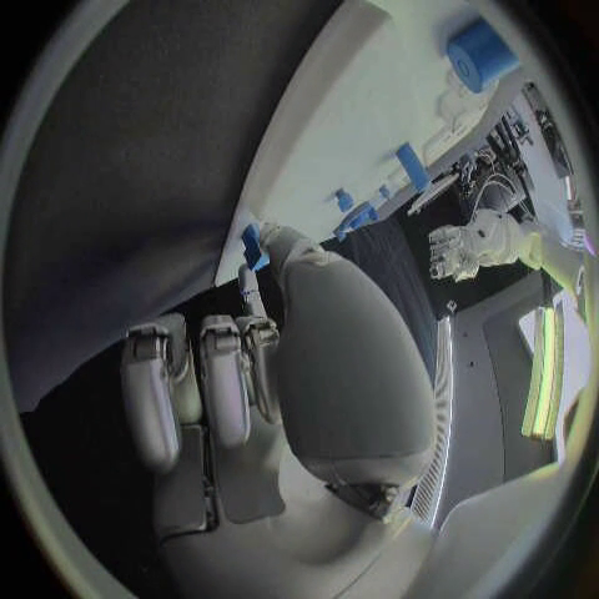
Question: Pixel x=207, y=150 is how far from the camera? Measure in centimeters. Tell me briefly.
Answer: Relative to the camera, pixel x=207, y=150 sits at a depth of 6 centimeters.

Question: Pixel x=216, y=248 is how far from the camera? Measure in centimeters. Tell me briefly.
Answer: Relative to the camera, pixel x=216, y=248 sits at a depth of 13 centimeters.

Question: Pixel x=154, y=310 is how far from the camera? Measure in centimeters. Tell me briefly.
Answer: Relative to the camera, pixel x=154, y=310 sits at a depth of 14 centimeters.

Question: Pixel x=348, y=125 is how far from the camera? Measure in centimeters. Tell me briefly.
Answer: Relative to the camera, pixel x=348, y=125 sits at a depth of 7 centimeters.

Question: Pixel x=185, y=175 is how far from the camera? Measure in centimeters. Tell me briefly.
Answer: Relative to the camera, pixel x=185, y=175 sits at a depth of 6 centimeters.

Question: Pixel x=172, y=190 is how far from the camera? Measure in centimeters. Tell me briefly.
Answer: Relative to the camera, pixel x=172, y=190 sits at a depth of 7 centimeters.

